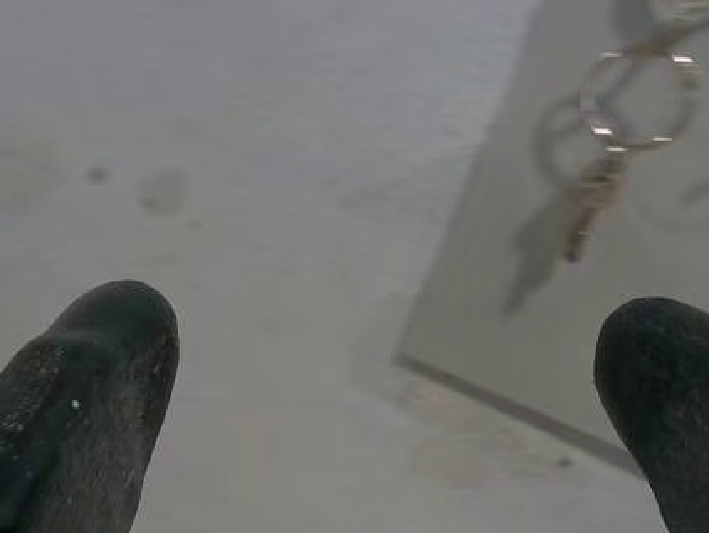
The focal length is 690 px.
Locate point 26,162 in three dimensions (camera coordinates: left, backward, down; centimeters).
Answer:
(17.5, -35.9, -5.5)

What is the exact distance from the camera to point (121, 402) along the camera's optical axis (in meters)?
0.079

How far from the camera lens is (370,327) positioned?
33.3cm

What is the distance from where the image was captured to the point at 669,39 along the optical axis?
0.273 m

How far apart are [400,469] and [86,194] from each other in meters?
0.215

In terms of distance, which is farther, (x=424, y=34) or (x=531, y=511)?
(x=531, y=511)

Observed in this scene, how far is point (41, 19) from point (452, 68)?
20.9 cm

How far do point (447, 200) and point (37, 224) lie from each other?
0.219 meters

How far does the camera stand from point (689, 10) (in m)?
0.268

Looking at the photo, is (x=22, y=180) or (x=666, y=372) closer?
(x=666, y=372)

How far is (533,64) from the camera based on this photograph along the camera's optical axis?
290 millimetres

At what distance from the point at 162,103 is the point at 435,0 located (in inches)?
5.51

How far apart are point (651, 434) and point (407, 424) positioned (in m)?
0.256

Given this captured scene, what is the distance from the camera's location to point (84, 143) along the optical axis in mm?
349

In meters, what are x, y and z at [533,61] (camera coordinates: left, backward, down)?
(-0.075, -0.290, -0.087)

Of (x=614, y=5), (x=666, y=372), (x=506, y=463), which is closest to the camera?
(x=666, y=372)

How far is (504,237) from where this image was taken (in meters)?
0.308

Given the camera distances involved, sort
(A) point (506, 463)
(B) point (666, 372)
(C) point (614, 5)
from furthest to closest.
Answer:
(A) point (506, 463)
(C) point (614, 5)
(B) point (666, 372)

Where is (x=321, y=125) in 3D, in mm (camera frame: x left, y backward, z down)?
(16, -319, -66)

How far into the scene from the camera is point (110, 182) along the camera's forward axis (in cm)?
34.9

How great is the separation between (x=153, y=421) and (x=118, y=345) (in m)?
0.019

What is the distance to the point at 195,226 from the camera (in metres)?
0.343
